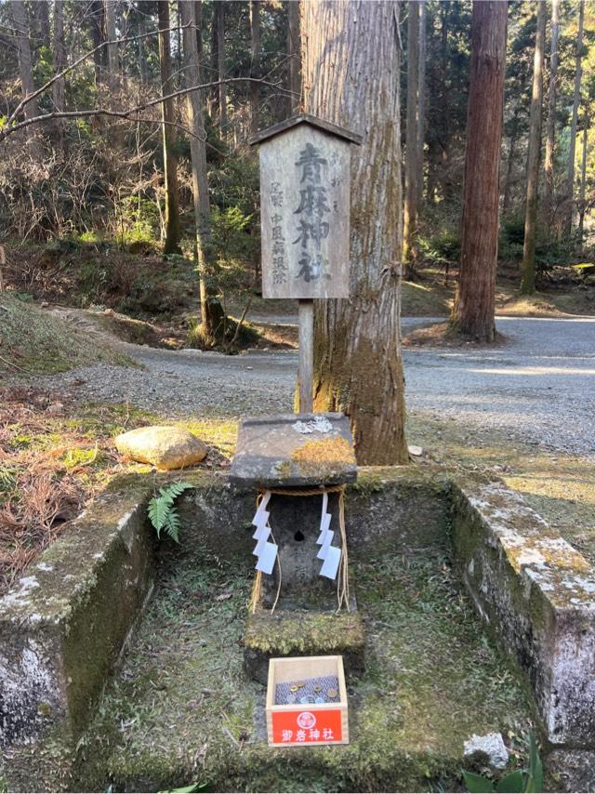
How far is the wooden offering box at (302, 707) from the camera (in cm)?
184.6
